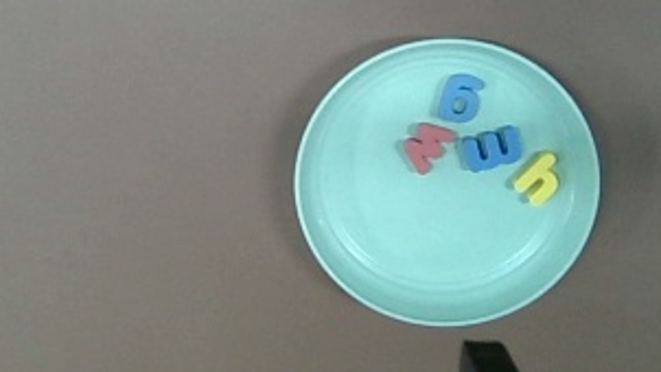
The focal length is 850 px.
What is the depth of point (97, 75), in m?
0.599
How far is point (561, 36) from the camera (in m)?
0.565
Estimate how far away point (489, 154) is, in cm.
57.2
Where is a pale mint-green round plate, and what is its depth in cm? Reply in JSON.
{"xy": [445, 228], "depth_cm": 59.1}
